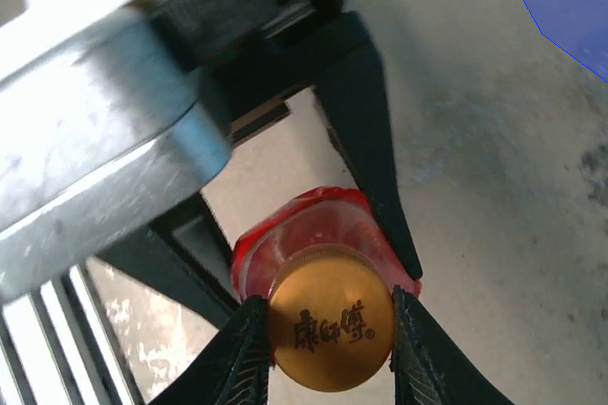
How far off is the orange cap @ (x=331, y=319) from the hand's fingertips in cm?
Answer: 0.5 centimeters
